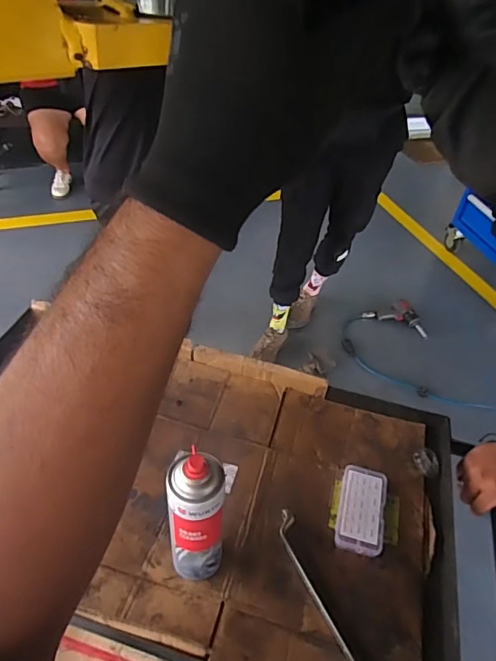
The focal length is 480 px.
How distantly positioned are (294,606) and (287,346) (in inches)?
56.66

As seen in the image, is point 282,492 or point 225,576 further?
point 282,492

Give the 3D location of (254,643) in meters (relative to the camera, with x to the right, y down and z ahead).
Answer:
(0.008, 0.380, 0.584)

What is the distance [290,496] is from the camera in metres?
0.728

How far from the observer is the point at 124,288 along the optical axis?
0.657 ft

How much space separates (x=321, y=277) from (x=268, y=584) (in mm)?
1676

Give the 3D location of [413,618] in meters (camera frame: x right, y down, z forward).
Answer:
(0.213, 0.371, 0.621)

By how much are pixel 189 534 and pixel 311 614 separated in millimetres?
210

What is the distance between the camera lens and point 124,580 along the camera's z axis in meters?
0.624

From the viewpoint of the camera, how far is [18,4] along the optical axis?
28.3 centimetres

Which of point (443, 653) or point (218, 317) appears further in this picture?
point (218, 317)

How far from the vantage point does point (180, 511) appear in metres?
0.516

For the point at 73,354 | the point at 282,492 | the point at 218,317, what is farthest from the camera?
the point at 218,317

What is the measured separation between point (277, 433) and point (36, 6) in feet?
2.157

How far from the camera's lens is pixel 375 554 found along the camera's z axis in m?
0.662

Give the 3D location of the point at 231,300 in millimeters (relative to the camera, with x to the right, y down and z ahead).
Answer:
(-81, -141, 2290)

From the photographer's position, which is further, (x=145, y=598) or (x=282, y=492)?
(x=282, y=492)

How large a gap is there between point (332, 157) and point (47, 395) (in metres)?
1.686

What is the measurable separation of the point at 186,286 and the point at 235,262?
205.1cm

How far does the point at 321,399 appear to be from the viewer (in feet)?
2.806

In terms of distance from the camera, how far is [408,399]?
5.957 ft

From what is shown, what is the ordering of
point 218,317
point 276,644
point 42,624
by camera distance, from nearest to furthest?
point 42,624 < point 276,644 < point 218,317

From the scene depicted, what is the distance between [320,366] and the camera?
197.6 centimetres
